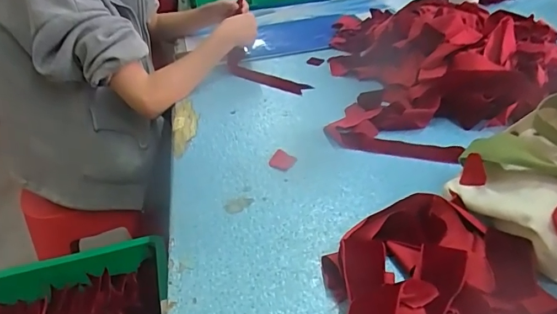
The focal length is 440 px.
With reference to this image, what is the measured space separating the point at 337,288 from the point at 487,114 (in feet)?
1.217

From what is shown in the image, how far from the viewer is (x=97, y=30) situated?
2.284 feet

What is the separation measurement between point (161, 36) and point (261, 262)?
89.4 cm

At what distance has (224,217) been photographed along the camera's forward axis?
0.499 metres

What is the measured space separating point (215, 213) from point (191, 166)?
0.121 meters

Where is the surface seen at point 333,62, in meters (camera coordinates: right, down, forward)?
(0.108, -0.188, 0.889)

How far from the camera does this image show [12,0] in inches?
28.06

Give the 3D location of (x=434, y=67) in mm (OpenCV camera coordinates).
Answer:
(242, -139, 697)

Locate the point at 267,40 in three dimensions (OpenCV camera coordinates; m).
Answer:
(-0.027, -0.275, 1.047)

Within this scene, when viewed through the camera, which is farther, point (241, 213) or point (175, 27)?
point (175, 27)

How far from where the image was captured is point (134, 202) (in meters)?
0.921

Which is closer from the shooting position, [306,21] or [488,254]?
[488,254]

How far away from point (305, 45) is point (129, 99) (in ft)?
1.357

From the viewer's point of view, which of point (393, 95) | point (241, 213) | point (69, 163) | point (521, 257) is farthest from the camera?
point (69, 163)

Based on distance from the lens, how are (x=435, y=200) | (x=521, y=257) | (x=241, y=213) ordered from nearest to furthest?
(x=521, y=257), (x=435, y=200), (x=241, y=213)

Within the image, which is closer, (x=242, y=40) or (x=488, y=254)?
(x=488, y=254)

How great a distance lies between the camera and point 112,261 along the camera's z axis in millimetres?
697

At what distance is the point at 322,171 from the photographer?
0.566 meters

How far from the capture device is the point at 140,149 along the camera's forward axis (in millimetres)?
887

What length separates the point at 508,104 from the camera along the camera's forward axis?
1.985 feet

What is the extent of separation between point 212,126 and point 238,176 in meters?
0.153

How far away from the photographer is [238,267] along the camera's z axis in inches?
16.95

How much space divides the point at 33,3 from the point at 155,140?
32.3 centimetres
